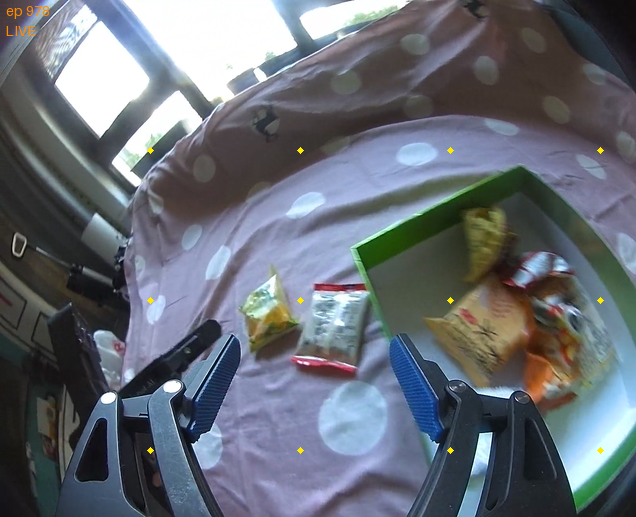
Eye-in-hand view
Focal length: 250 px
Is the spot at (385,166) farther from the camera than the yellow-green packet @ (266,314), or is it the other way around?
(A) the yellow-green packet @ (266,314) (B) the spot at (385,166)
B
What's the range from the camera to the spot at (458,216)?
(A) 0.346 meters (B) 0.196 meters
B
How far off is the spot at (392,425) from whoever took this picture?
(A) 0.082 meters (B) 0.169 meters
B
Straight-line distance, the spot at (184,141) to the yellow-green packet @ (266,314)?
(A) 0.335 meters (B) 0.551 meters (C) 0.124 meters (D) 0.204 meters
B
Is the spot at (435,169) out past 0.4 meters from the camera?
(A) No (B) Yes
A
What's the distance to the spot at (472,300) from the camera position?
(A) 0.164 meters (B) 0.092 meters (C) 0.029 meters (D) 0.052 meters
A
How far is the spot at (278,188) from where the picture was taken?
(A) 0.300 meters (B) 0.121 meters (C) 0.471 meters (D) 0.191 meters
C
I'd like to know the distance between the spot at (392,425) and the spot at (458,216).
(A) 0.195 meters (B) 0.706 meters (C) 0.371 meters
A
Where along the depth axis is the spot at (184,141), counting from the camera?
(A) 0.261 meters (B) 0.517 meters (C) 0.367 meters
B
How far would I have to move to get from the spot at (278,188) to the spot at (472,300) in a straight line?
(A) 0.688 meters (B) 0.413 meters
B
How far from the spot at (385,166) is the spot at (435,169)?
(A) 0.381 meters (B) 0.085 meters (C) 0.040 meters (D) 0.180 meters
B
